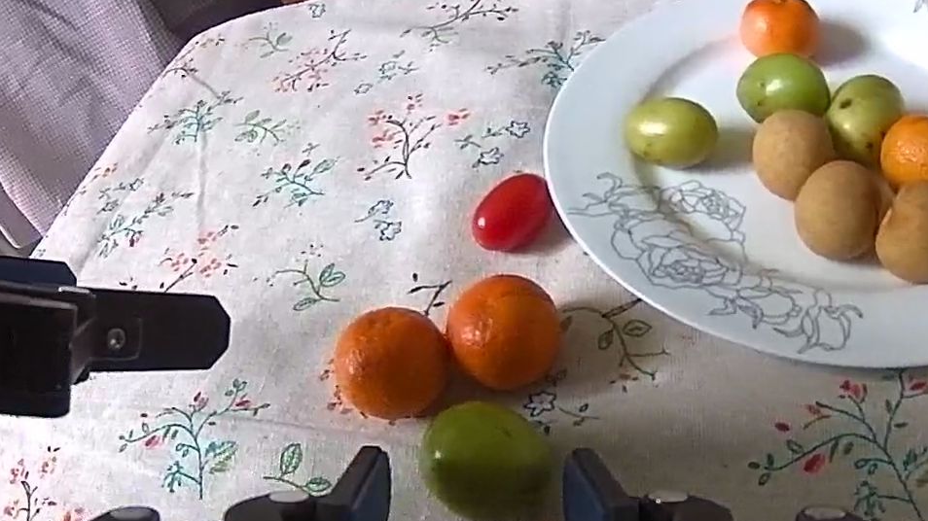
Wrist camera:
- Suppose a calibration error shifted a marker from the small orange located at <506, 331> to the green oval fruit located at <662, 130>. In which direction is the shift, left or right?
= right
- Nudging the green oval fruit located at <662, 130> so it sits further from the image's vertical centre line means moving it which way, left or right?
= right
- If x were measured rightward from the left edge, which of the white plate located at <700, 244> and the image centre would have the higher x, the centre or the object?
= the object
